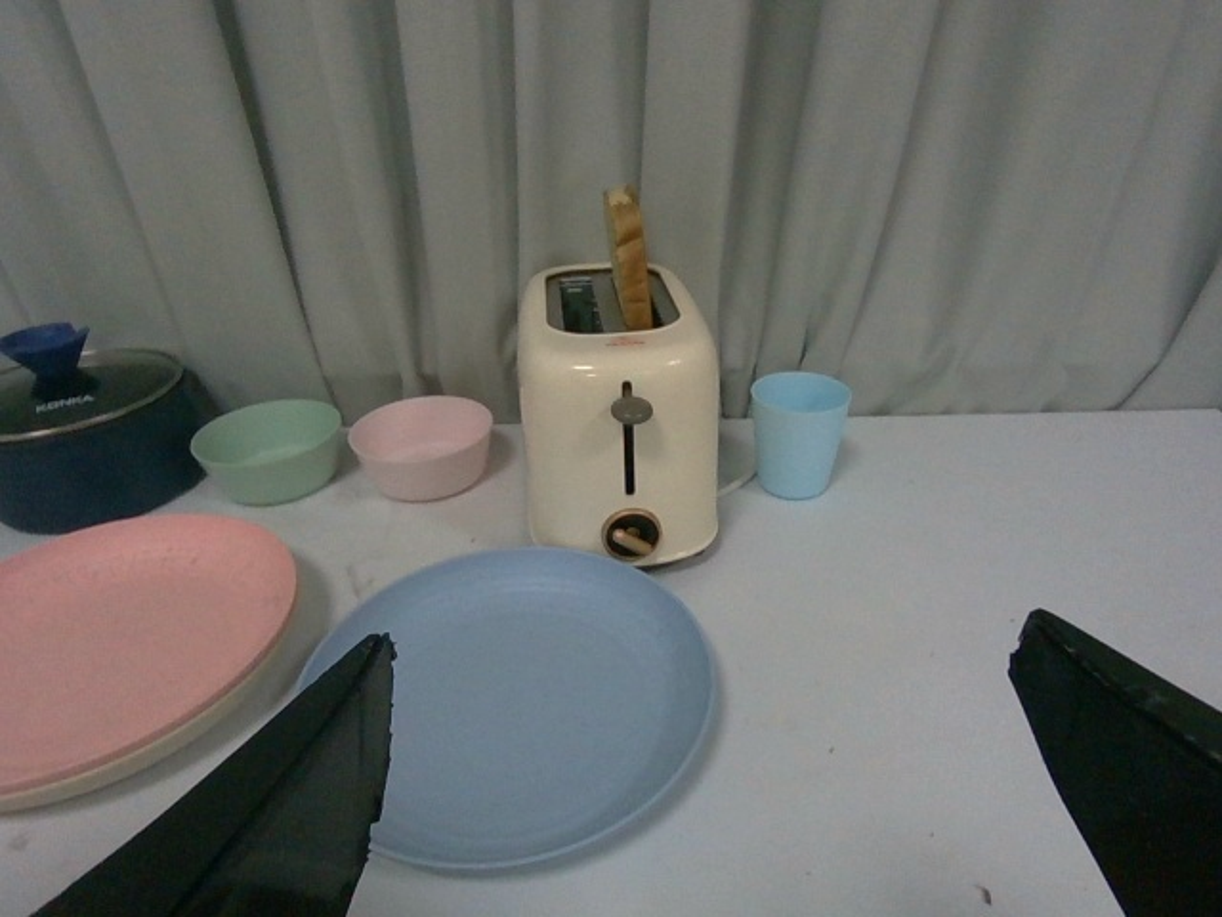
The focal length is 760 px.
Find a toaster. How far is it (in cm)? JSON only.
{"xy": [621, 405], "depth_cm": 44.8}
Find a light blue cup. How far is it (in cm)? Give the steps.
Position in the image: (799, 449)
Opposite edges: (800, 371), (800, 497)
Apparent size = 497 - 371 = 126 px
True size ≈ 10.4 cm
Depth = focal length * true size / apparent size = 760 * 10.4 / 126 = 62.7 cm
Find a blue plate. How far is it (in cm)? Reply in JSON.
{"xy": [554, 673], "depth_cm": 44.4}
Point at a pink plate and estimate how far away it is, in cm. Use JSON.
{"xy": [138, 621], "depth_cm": 48.8}
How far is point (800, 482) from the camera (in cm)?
59.7
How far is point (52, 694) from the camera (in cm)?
43.6
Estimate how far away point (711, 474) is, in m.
0.512
